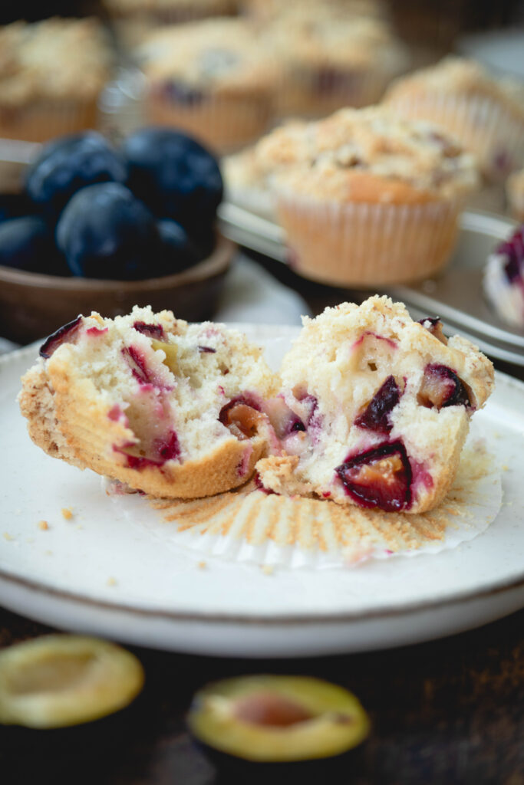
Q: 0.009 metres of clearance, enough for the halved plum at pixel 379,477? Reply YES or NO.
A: NO
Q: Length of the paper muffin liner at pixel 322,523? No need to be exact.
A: 0.09 metres
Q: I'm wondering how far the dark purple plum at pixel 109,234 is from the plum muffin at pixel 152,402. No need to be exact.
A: 0.15 metres
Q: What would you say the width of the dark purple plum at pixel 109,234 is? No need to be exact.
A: 0.04 metres
